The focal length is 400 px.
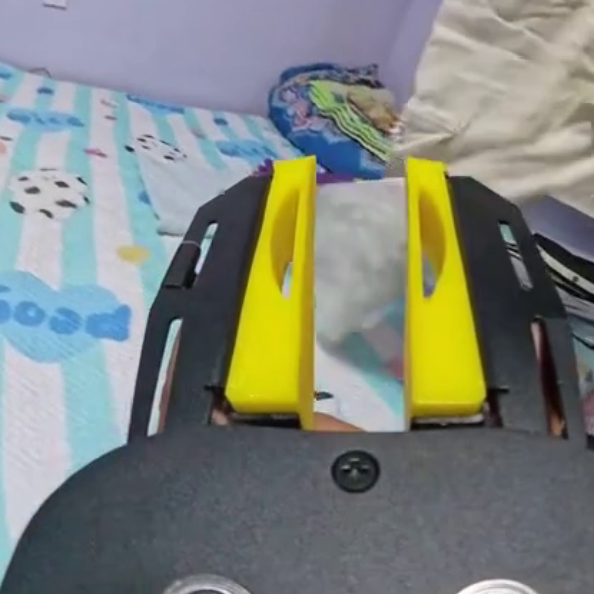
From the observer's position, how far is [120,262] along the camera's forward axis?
0.695m

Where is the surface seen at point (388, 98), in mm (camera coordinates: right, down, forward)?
(422, -920, 1681)

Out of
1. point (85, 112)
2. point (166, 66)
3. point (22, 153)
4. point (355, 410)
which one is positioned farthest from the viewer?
point (166, 66)

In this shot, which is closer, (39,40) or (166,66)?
(39,40)

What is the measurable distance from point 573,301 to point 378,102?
115.8cm

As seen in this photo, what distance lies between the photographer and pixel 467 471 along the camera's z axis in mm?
54

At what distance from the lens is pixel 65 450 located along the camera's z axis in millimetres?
411

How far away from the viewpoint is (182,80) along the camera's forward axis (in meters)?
1.489

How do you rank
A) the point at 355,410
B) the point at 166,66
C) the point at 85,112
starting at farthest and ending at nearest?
the point at 166,66, the point at 85,112, the point at 355,410

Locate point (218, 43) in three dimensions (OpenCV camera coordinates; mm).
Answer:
(-370, -1021, 1440)

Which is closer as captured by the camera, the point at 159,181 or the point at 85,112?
the point at 159,181

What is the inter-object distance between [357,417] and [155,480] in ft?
1.863

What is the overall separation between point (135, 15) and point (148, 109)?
392mm

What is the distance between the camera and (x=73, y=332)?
0.543 m

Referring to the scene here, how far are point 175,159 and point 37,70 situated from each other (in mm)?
794

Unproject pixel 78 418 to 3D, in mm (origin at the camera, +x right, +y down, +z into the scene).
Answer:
(-257, 158, 450)

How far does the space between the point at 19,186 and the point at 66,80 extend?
0.893 meters

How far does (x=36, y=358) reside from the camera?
48.2 centimetres

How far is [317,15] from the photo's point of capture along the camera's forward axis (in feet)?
4.971

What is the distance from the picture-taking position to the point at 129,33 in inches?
50.15

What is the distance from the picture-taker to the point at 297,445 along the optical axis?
0.198ft

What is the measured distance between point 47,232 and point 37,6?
1.102 meters
